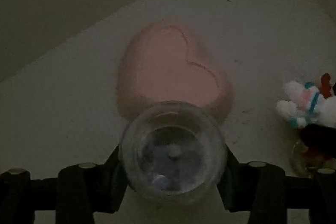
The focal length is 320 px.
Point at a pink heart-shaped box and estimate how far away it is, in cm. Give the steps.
Location: (175, 71)
Edge pixels: (117, 70), (225, 74)
Span in pixels = √((225 − 117)² + (74 − 70)²) = 108 px
Actual span ≈ 6.1 cm
Depth = focal length × actual span / span in pixels = 320 × 6.1 / 108 = 18.1 cm
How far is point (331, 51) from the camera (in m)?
0.208
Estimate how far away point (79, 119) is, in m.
0.180
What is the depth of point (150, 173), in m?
0.112
